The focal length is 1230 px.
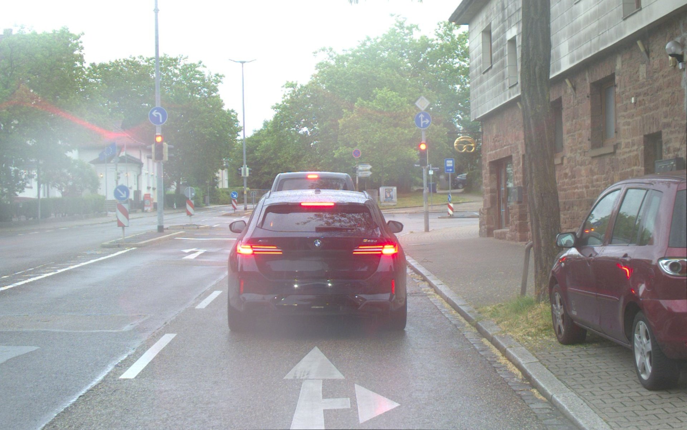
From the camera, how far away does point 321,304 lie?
12.1 m

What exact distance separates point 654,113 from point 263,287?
9.20 meters

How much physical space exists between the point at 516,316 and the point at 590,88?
35.6 ft

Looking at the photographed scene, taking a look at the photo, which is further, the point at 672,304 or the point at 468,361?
the point at 468,361

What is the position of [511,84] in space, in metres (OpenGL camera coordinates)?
(4.13, 3.02, -29.66)

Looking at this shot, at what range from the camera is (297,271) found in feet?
40.0

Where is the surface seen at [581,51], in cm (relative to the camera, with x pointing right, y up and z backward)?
(442, 291, -2257)

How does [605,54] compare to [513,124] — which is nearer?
[605,54]

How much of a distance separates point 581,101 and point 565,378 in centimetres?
1513

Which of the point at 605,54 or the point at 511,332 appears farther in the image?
the point at 605,54

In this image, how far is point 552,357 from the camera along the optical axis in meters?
10.3

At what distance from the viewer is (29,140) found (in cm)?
6208

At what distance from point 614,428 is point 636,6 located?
12.4 meters

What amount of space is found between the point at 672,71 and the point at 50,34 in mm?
50910

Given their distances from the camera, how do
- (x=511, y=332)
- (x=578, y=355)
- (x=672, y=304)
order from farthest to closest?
1. (x=511, y=332)
2. (x=578, y=355)
3. (x=672, y=304)

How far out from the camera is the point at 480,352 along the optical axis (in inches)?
452

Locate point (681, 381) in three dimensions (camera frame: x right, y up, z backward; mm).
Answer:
(2259, -1128, -8148)

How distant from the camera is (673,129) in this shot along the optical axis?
715 inches

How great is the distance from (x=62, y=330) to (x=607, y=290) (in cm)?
708

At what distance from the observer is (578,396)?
8.65 m

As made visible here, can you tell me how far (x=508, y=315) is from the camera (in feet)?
43.4

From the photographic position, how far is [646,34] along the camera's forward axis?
18.9 meters

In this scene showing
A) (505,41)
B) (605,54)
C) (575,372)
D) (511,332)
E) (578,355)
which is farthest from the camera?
(505,41)
